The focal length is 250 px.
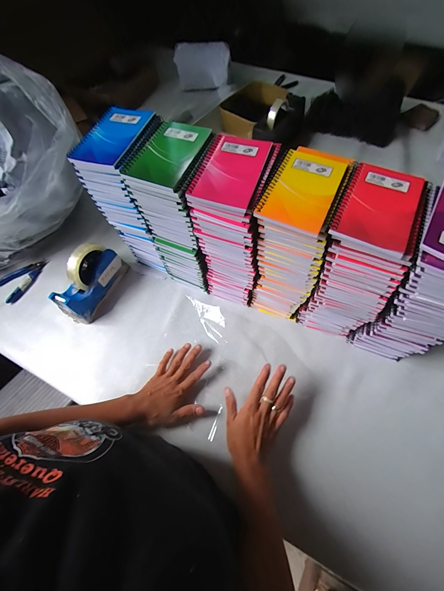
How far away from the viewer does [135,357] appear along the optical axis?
0.520 m

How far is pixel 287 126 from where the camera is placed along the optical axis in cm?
70.0

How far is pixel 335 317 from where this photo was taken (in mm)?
444

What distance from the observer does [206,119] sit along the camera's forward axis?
0.779m

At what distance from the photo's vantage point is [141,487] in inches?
9.12

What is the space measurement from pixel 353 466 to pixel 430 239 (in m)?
0.377

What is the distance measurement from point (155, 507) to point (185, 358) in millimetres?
276

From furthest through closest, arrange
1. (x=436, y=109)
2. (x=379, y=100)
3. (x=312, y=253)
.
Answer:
(x=436, y=109) > (x=379, y=100) > (x=312, y=253)

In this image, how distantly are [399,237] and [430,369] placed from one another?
1.149ft

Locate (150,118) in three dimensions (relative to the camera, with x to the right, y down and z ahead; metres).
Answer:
(-0.110, -0.273, 0.391)

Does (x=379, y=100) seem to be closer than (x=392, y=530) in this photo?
No

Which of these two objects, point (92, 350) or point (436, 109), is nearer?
point (92, 350)

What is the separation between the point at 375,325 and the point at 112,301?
52.4 centimetres

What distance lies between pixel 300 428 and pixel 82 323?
0.485m

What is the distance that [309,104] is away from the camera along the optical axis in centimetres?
85.3

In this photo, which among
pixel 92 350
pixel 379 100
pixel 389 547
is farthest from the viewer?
pixel 379 100

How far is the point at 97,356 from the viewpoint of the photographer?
0.526 m

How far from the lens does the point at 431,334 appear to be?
1.246 ft

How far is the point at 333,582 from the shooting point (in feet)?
2.660

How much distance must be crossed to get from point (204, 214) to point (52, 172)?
37.7cm

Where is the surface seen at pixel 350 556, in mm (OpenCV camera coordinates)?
(188, 383, 371)

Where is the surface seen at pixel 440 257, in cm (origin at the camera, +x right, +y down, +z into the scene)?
(23.4, -4.1, 27.1)

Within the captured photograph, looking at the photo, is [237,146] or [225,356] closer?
[237,146]
